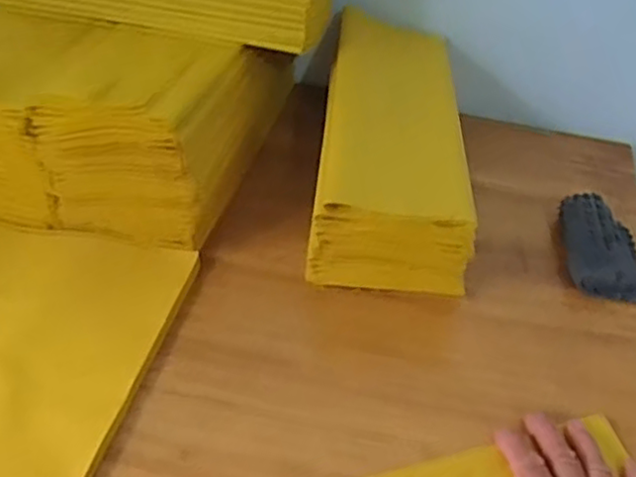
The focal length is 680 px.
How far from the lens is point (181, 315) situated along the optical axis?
546 mm

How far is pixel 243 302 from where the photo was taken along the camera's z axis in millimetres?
561

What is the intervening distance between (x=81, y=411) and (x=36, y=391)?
38 mm

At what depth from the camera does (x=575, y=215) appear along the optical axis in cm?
61.1

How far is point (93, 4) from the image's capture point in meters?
0.676

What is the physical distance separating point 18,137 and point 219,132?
15.4 centimetres

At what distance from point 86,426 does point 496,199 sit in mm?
426

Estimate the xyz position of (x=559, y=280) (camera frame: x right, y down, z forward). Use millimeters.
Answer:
(211, 37, 583)

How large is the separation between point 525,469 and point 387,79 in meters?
0.375

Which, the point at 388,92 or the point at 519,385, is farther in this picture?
the point at 388,92

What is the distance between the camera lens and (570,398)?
1.620ft

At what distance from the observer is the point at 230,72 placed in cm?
61.2

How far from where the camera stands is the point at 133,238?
590 mm

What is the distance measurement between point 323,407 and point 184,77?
281mm

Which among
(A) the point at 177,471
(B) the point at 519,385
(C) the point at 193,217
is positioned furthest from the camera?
(C) the point at 193,217

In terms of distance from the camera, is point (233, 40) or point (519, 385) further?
point (233, 40)

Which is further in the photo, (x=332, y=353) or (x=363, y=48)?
(x=363, y=48)

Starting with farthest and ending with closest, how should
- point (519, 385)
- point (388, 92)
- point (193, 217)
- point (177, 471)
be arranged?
point (388, 92), point (193, 217), point (519, 385), point (177, 471)

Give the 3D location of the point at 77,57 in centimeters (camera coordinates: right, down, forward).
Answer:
(-20.7, -15.6, 60.9)

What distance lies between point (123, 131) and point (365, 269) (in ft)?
0.703

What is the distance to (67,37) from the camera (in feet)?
2.107

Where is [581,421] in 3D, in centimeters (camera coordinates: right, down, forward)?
(18.5, 12.9, 46.8)

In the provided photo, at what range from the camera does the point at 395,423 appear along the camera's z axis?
48.5cm
